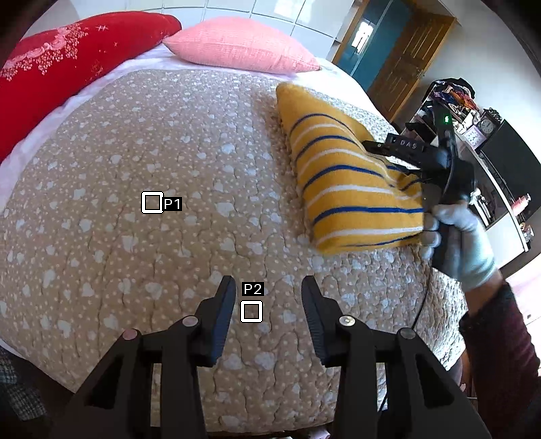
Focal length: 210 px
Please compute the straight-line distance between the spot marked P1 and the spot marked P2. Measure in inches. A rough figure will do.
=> I get 5 inches.
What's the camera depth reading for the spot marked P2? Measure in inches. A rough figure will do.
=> Its depth is about 6 inches.
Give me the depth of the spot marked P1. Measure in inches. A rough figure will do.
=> Its depth is about 7 inches.
